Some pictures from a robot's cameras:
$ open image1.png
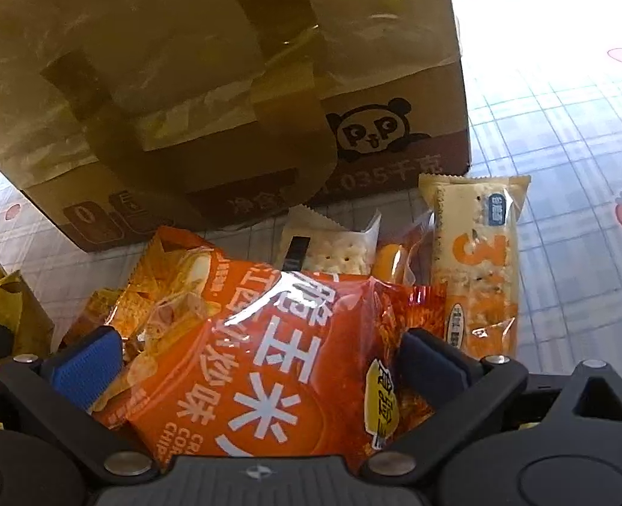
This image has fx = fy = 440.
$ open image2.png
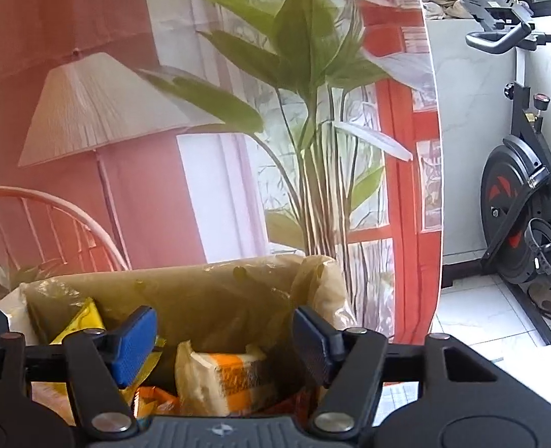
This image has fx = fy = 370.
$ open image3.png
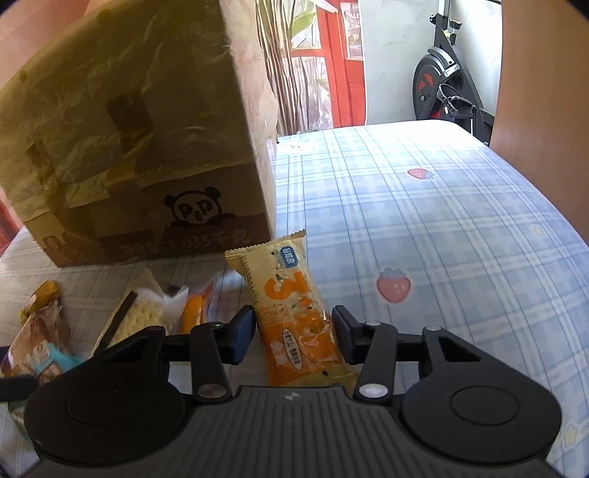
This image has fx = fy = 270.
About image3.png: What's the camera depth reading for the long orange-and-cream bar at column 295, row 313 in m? 0.132 m.
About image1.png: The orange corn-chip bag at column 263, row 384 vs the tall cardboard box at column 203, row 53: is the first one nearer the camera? Yep.
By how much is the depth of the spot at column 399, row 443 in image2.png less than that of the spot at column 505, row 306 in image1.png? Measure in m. 0.131 m.
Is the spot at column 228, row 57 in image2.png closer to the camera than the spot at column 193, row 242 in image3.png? Nope.
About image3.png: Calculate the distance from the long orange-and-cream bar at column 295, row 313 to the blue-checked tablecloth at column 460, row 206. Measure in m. 0.205 m.
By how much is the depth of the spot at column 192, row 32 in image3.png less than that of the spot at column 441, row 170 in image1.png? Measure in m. 0.142 m.
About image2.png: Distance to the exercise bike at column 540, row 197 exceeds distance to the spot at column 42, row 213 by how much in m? 0.549 m.
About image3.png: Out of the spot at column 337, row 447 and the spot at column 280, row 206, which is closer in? The spot at column 337, row 447.
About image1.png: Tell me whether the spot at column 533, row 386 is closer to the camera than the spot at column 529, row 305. Yep.
